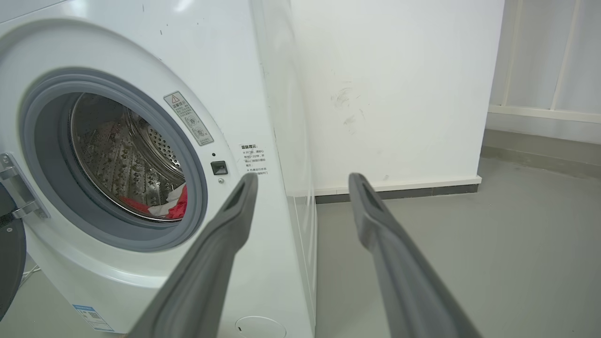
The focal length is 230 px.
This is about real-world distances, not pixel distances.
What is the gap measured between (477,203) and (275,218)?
0.951 meters

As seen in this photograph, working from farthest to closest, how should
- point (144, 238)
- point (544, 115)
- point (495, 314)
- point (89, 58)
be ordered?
point (544, 115)
point (495, 314)
point (144, 238)
point (89, 58)

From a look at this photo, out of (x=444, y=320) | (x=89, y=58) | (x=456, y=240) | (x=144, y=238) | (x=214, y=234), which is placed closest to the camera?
(x=444, y=320)

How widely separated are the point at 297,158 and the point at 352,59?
528mm

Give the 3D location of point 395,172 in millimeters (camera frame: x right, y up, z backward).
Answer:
(410, -25, -988)

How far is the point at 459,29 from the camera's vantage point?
749mm

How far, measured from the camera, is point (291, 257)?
0.403 meters

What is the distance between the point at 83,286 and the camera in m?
0.503

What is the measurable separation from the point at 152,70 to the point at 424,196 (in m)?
1.074

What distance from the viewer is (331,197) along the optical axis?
1.081m

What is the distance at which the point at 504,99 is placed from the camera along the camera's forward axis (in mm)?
1277

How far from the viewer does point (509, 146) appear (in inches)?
48.56

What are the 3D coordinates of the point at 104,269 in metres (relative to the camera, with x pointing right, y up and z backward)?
(-0.422, -0.222, -0.483)

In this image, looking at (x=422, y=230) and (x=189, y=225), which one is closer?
(x=189, y=225)

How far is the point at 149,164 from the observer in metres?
0.788

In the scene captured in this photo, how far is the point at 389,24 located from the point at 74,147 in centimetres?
94.0

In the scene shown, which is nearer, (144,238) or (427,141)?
(144,238)

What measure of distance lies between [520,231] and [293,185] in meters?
0.862

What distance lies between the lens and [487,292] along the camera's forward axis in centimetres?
59.5

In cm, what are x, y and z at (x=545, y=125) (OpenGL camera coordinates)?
(136.1, 22.9, -121.6)

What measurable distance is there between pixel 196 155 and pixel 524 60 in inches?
65.22

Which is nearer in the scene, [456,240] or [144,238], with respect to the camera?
[144,238]

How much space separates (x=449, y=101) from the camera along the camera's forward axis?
0.848m
